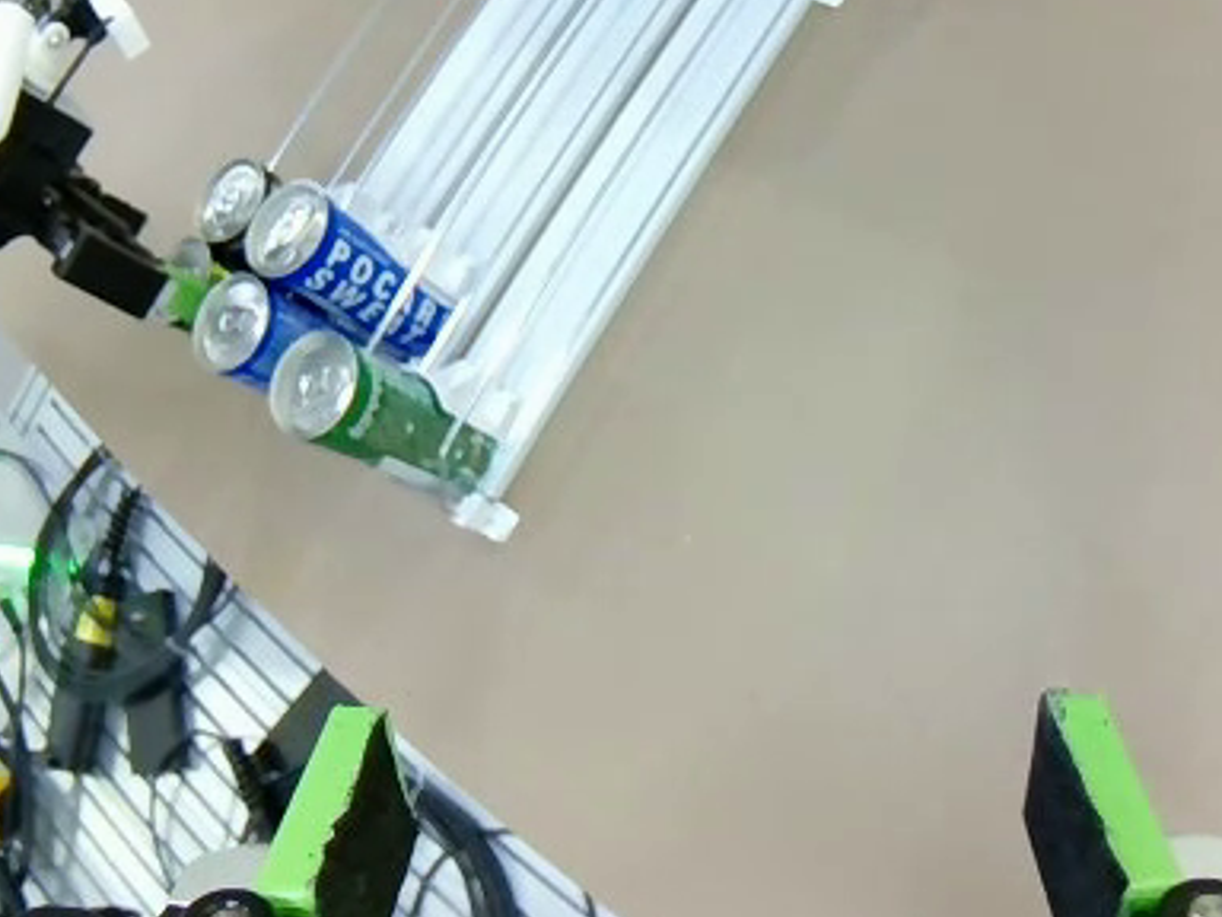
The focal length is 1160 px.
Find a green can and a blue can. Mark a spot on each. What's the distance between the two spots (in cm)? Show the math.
Green can: pixel (342, 396), depth ≈ 51.0 cm
Blue can: pixel (243, 332), depth ≈ 53.9 cm
Offset in the image plane ≈ 7.1 cm
Depth offset = 53.9 - 51.0 = 2.9 cm
Distance = √(offset in the image plane² + depth offset²) = √(7.1² + 2.9²) = 7.7 cm
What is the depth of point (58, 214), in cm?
50.1
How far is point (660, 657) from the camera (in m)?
0.572
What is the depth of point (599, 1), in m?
0.709
